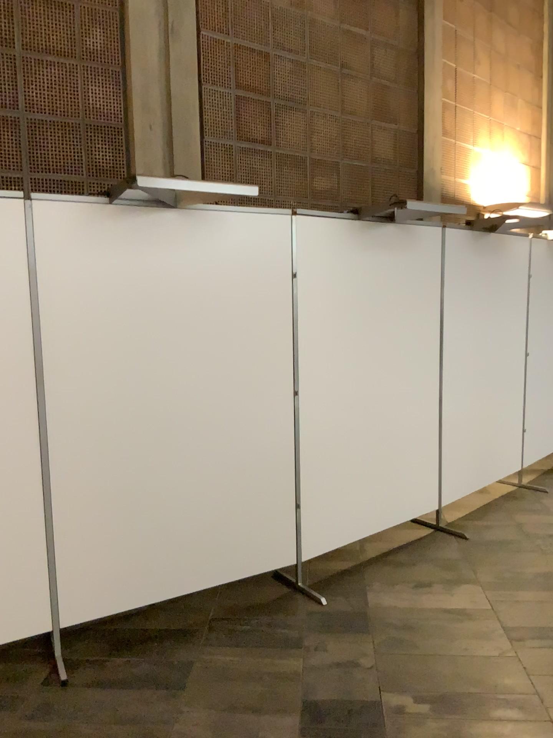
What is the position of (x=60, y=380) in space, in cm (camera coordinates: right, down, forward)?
(-90, 6, 256)

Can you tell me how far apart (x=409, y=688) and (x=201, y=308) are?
5.93ft

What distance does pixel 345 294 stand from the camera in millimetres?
3318

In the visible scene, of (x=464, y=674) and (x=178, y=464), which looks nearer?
(x=464, y=674)

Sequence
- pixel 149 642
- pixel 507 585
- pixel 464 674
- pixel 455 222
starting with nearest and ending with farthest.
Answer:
pixel 464 674, pixel 149 642, pixel 507 585, pixel 455 222

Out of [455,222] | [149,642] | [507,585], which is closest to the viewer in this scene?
[149,642]

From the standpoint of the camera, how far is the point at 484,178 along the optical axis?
4.61 metres

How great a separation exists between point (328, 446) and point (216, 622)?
1.05 meters

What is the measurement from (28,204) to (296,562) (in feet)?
7.12

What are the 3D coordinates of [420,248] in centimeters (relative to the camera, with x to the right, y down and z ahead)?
(86, -72, 372)

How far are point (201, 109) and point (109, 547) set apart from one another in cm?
214

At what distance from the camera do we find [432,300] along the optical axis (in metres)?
3.84

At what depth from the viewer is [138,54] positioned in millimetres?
2818

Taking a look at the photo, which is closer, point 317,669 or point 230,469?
point 317,669

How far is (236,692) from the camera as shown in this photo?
2.40 meters

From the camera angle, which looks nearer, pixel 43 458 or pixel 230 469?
pixel 43 458

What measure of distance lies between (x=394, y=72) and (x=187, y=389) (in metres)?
2.50

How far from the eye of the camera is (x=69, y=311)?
2551 mm

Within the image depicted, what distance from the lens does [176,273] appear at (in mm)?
2768

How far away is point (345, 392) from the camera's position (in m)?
3.38

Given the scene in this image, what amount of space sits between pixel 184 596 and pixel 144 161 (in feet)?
6.98

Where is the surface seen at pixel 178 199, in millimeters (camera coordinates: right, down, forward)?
(-453, -768, 2824)

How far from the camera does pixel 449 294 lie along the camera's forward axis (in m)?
3.93
